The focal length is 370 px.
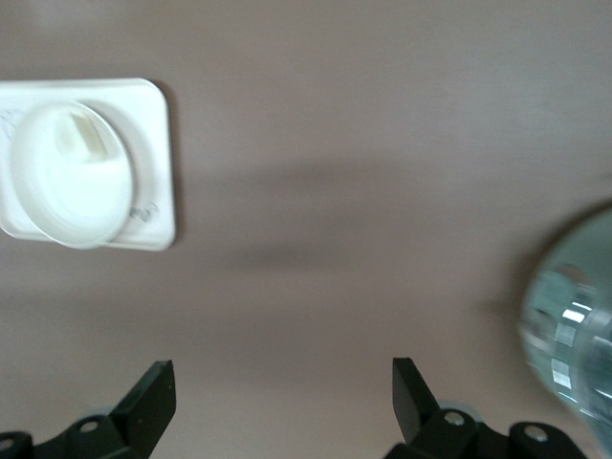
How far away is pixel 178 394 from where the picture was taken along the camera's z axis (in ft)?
1.853

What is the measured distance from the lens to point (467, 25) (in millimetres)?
365

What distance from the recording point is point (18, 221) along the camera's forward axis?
0.565 meters

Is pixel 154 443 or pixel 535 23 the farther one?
pixel 535 23

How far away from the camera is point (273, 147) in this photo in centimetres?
44.3

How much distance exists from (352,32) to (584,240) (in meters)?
0.313

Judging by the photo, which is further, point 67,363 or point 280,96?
point 67,363

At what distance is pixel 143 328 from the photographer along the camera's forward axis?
553mm

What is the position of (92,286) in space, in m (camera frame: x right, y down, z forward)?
(-0.330, 0.085, 0.562)

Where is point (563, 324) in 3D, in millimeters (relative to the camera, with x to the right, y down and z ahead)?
(217, 80, 312)

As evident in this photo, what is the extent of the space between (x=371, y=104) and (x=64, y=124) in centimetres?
39.8

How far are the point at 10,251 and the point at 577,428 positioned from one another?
0.832 metres

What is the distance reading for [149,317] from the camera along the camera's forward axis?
1.792 ft

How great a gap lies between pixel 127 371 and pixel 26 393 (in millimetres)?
238

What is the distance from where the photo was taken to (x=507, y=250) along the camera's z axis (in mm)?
403

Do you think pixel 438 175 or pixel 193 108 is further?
pixel 193 108

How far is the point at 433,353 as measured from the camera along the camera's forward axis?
0.451 m

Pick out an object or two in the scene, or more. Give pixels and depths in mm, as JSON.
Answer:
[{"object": "lidded pot", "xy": [574, 335], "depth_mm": 301}, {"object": "plate", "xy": [53, 196], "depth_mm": 535}]
